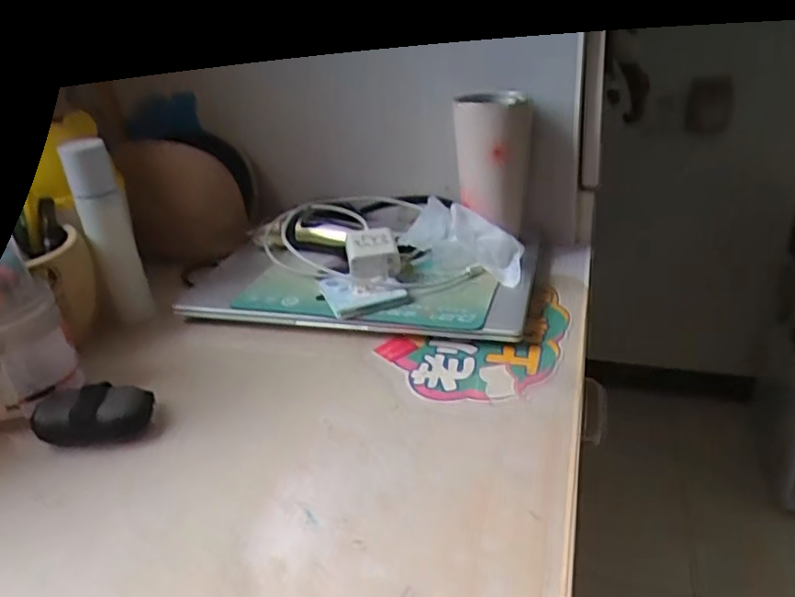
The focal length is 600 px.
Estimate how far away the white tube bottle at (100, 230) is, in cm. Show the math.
Opposite edges: (79, 139), (140, 321)
Physical size ≈ 18.8 cm
Size in pixels = √((140 - 79)² + (321 - 139)²) = 192 px
Depth = focal length · physical size / size in pixels = 600 · 18.8 / 192 = 58.8 cm
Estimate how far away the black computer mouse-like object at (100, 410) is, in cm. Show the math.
Opposite edges: (29, 422), (153, 406)
Physical size ≈ 9.7 cm
Size in pixels = √((153 - 29)² + (422 - 406)²) = 125 px
Depth = focal length · physical size / size in pixels = 600 · 9.7 / 125 = 46.6 cm
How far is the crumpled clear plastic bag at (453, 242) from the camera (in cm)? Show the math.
Opposite edges: (412, 223), (520, 280)
Physical size ≈ 13.1 cm
Size in pixels = √((520 - 412)² + (280 - 223)²) = 122 px
Depth = focal length · physical size / size in pixels = 600 · 13.1 / 122 = 64.4 cm
